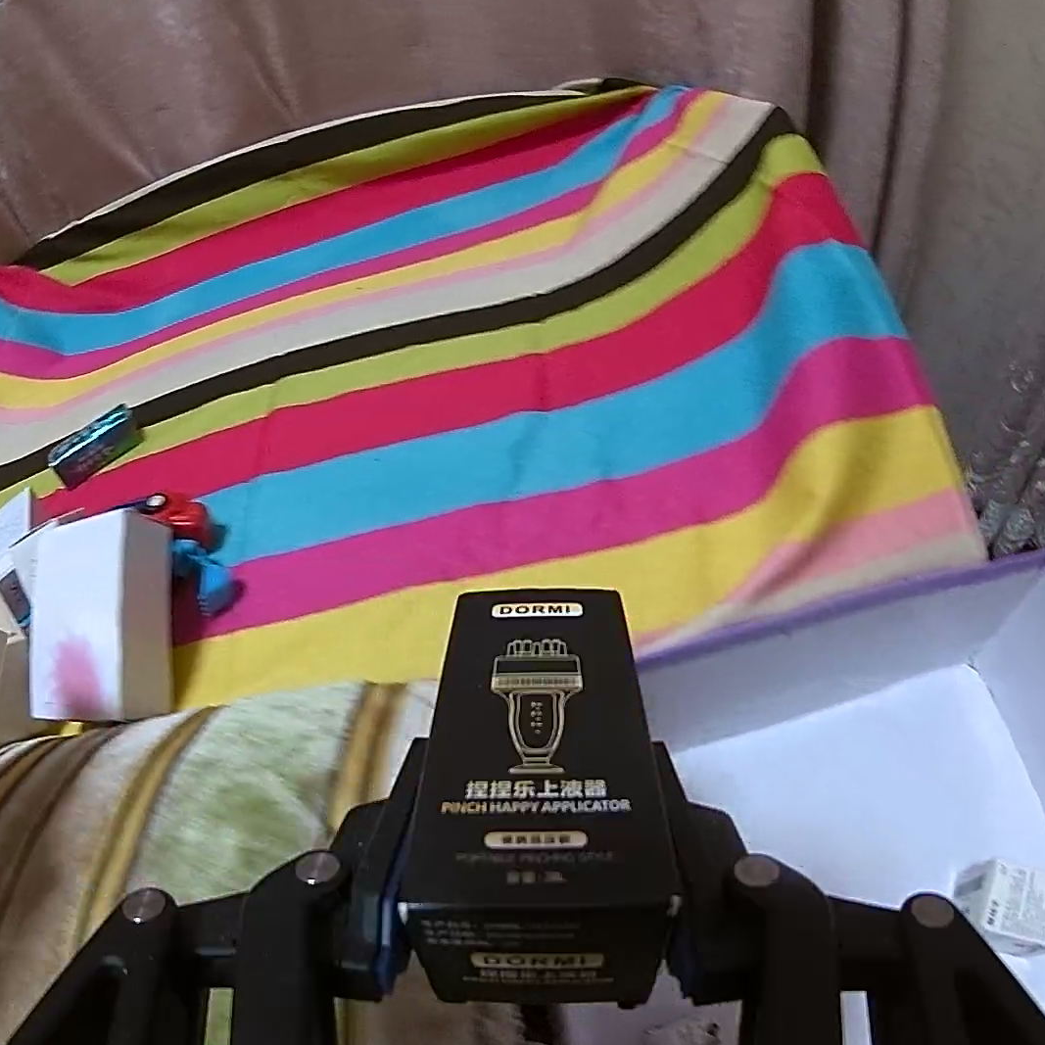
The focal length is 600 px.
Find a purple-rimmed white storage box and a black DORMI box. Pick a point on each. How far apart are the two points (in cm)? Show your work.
Purple-rimmed white storage box: pixel (909, 733), depth ≈ 30.3 cm
Black DORMI box: pixel (539, 887), depth ≈ 7.2 cm
Offset in the image plane ≈ 22.3 cm
Depth offset = 30.3 - 7.2 = 23.1 cm
Distance = √(offset in the image plane² + depth offset²) = √(22.3² + 23.1²) = 32.1 cm
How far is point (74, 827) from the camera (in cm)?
13.2
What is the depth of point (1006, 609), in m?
0.270
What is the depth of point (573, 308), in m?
0.390
